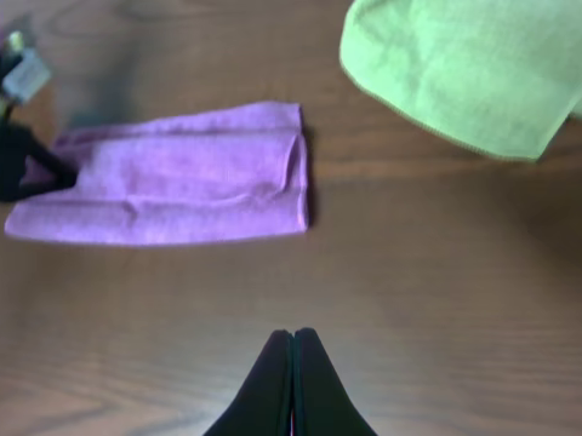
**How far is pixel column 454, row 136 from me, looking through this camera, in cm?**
29.3 cm from the camera.

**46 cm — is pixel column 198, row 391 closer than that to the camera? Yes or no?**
Yes

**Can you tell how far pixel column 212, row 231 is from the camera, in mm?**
I'd say 337 mm.

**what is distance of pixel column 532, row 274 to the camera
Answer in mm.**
Looks like 258 mm.

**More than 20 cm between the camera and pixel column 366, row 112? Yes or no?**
Yes

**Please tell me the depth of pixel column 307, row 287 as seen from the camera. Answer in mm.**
Approximately 300 mm.

